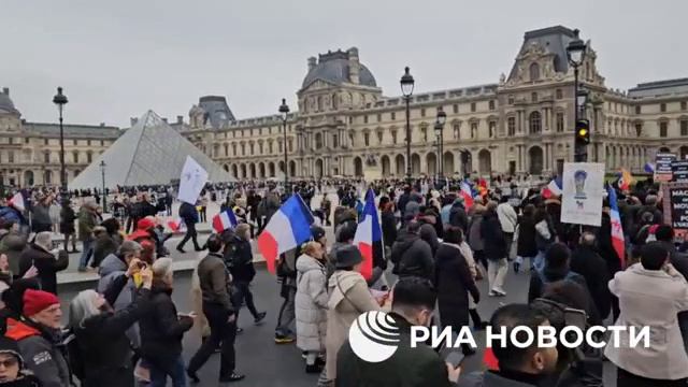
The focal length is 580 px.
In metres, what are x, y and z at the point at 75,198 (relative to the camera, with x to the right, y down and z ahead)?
(-19.82, 0.36, 42.66)

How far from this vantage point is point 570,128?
183 ft

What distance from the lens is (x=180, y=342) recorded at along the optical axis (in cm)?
437

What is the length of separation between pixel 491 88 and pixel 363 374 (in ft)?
214

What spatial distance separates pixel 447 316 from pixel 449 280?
352 millimetres

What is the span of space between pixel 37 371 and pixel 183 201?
8933 millimetres

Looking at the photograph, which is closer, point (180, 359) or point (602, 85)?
point (180, 359)

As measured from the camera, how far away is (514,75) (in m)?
60.9

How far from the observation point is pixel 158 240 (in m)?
8.45

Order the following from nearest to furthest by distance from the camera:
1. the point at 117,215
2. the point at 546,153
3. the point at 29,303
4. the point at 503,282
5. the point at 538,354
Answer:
the point at 538,354 → the point at 29,303 → the point at 503,282 → the point at 117,215 → the point at 546,153

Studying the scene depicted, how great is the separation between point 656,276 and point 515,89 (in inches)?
2344

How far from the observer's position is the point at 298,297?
5328 mm

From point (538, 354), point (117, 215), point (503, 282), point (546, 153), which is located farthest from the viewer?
point (546, 153)

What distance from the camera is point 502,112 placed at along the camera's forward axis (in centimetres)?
6156

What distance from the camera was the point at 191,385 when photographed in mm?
5324

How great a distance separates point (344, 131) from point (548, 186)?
2527 inches

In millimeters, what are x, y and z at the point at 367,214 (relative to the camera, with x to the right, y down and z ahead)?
(246, 223, 6141)

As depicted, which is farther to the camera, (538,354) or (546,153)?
(546,153)

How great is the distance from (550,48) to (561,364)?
61.4 metres

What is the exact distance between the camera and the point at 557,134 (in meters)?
56.6

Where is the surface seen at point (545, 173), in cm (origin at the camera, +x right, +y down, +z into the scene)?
(1976, -195, 5659)

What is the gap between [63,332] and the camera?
3.94 metres

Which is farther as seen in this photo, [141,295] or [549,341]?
[141,295]
